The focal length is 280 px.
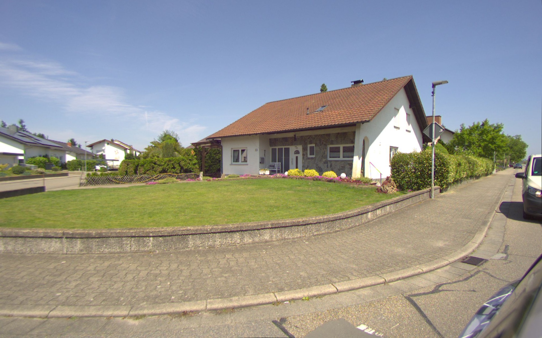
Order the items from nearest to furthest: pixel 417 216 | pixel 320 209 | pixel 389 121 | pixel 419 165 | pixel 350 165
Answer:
pixel 417 216 < pixel 320 209 < pixel 419 165 < pixel 350 165 < pixel 389 121

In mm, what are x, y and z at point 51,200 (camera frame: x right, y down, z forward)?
(-8639, 1324, 11234)

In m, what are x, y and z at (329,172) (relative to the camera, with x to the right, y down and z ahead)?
(3.54, 0.36, 16.12)

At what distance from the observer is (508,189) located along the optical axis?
15.6m

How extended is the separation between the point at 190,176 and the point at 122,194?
46.3 ft

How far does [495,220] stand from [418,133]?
1858cm

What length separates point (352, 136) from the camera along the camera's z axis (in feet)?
58.2

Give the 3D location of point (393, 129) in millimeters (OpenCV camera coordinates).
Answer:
(8843, -2445, 19710)

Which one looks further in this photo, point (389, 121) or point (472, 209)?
point (389, 121)

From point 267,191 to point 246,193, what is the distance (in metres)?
0.97

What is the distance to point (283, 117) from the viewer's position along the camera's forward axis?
2169 cm

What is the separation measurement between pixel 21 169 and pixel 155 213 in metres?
35.7

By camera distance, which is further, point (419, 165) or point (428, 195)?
point (419, 165)

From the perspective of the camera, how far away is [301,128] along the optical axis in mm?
17779

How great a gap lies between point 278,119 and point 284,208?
43.9ft

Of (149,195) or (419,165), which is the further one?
(419,165)

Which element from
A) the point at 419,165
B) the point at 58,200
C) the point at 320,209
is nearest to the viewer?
the point at 320,209

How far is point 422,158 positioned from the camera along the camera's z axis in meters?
14.3

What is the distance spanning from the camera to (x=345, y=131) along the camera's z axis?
1804 centimetres

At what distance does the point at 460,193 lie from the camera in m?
13.4

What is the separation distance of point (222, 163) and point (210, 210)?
1609cm

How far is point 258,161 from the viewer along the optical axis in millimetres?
21704

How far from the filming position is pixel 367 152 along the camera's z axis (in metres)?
17.0
